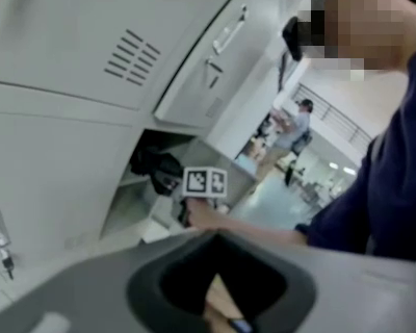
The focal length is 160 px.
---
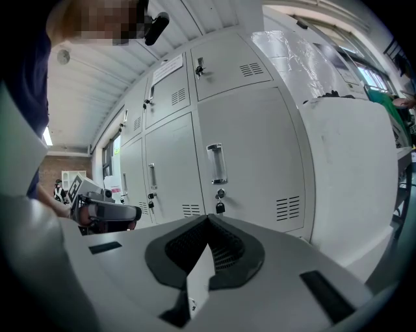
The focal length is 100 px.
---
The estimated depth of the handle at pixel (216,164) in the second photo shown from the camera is 25 centimeters.
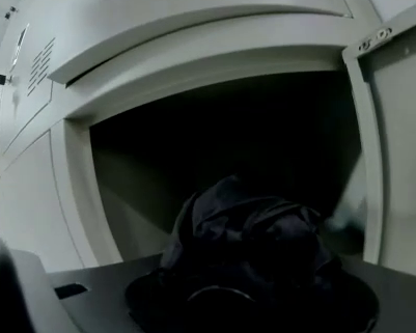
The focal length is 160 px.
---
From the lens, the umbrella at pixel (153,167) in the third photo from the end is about 41 centimeters away.
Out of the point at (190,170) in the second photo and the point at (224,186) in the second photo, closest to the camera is the point at (224,186) in the second photo.
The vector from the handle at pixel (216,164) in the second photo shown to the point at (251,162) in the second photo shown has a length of 9 centimeters.
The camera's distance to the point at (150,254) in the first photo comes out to 7 centimeters.
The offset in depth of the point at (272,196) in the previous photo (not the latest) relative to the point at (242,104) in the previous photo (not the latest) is -3 centimeters.
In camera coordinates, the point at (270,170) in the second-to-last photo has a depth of 21 centimeters.
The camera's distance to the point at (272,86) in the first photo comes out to 57 centimeters.
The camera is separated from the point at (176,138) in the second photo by 33 centimeters.
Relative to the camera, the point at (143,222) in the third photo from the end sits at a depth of 64 centimeters.
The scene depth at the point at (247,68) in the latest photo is 9 centimeters.
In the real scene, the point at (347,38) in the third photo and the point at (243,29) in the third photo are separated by 7 centimeters, point to point.
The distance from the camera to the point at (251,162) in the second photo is 23 centimeters.
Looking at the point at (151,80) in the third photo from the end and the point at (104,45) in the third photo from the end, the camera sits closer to the point at (104,45) in the third photo from the end.
